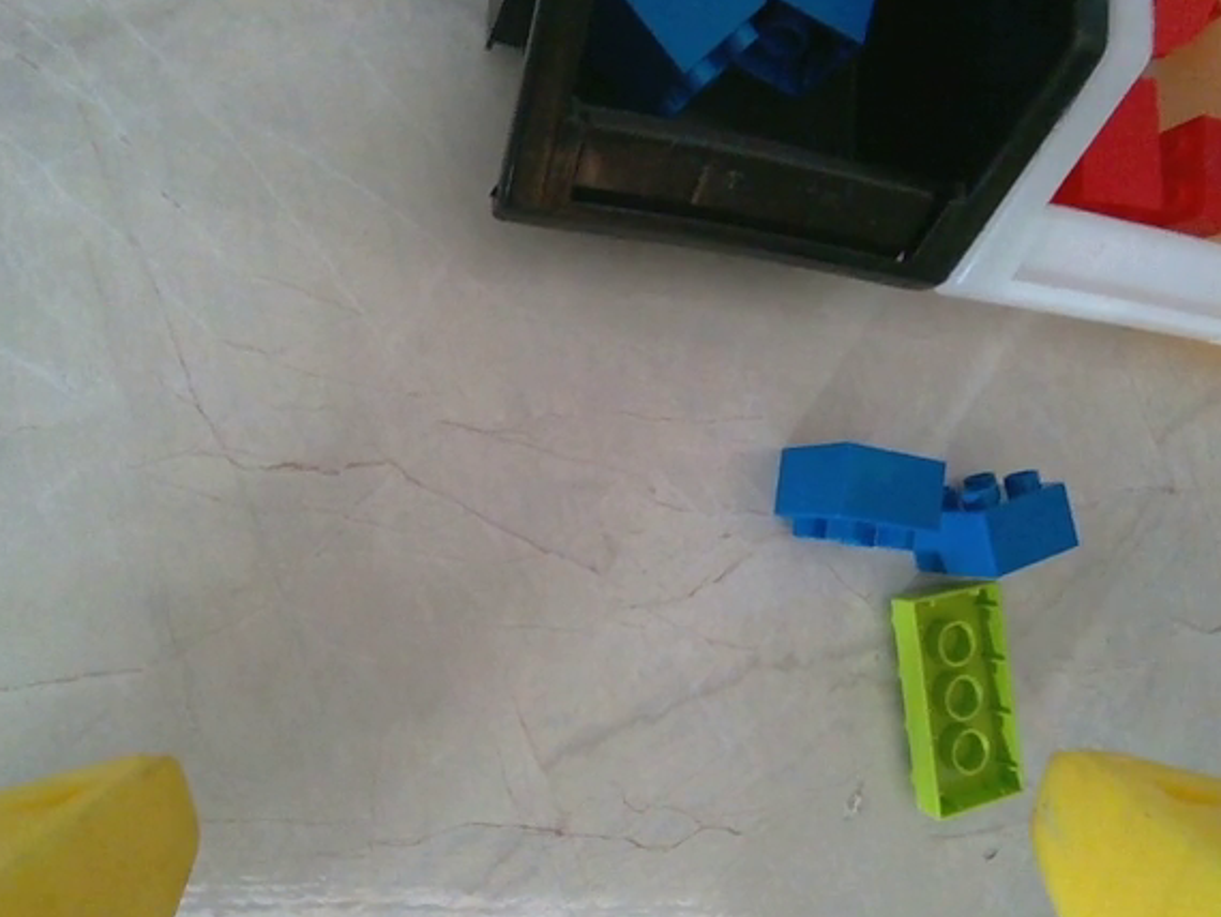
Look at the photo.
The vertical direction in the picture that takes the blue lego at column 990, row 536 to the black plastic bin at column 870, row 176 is up.
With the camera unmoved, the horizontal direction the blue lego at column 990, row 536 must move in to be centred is left.
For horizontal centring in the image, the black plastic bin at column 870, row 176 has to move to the left.
